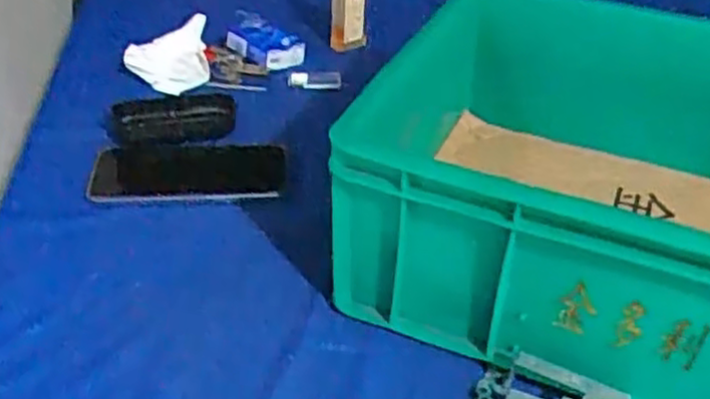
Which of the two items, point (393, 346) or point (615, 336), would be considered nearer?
point (615, 336)

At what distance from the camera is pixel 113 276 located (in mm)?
536

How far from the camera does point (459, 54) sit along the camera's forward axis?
655mm

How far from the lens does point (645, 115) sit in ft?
2.32

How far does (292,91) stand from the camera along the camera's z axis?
0.75 m

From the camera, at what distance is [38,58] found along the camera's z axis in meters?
1.19

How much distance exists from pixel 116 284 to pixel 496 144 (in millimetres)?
350

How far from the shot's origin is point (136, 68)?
28.33 inches

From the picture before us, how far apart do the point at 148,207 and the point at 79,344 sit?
0.13 m

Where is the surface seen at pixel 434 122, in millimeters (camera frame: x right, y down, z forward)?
(78, -75, 736)

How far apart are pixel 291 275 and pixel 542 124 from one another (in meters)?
0.34

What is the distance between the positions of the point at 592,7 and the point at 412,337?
0.29 m

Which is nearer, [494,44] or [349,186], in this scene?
[349,186]

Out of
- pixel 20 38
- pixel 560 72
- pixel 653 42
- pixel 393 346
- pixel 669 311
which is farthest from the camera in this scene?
pixel 20 38

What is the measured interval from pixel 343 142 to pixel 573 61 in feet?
1.02

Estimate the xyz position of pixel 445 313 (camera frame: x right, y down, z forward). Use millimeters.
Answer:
(59, 75, 494)

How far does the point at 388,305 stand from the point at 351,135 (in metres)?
0.13

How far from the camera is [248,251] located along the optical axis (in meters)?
0.56

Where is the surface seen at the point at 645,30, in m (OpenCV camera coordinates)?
(0.228, -0.133, 0.593)

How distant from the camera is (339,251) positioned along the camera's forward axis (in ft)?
1.65

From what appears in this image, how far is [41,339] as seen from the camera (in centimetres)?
48.6

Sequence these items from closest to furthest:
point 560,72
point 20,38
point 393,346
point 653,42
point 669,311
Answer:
point 669,311, point 393,346, point 653,42, point 560,72, point 20,38
